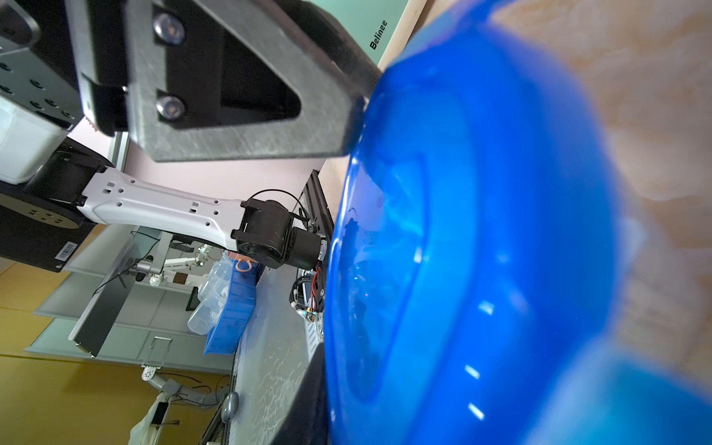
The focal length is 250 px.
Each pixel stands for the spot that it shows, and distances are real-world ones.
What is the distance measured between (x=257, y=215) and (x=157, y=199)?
135 millimetres

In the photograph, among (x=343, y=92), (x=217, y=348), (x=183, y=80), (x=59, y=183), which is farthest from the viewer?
(x=217, y=348)

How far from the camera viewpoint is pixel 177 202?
35.6 cm

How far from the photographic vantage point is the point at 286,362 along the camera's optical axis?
0.447 m

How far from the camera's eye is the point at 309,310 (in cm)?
40.4

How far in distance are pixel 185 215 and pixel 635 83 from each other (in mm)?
462

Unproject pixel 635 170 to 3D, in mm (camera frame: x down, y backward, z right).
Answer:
(-22, -139, 162)

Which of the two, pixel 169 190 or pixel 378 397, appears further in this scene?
pixel 169 190

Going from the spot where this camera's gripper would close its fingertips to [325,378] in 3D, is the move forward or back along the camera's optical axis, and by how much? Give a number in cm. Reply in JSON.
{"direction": "back", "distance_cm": 1.8}

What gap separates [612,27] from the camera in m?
0.176

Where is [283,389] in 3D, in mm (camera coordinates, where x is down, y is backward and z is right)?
(278, -422, -108)

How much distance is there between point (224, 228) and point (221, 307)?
527 millimetres

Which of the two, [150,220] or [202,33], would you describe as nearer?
[202,33]

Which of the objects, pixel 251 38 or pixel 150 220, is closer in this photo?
pixel 251 38

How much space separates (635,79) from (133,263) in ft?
3.553

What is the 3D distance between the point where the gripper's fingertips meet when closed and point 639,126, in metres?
0.202

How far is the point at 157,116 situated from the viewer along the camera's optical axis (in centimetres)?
8.6

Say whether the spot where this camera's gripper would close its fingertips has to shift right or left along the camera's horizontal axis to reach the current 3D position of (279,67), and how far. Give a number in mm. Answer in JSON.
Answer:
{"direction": "left", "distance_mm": 19}

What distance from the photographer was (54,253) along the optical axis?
0.632 m

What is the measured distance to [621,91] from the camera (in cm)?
15.9

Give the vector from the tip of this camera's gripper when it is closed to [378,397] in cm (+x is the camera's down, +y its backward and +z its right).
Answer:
(-0.3, 2.5, 0.8)

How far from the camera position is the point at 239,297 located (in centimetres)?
77.4

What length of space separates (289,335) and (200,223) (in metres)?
0.254

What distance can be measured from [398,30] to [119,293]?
3.320 feet

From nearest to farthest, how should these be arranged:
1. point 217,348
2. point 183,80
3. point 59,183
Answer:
point 183,80 → point 59,183 → point 217,348

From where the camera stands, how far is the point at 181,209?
0.355 m

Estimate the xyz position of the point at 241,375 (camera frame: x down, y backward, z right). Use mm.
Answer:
(388, -642, -270)
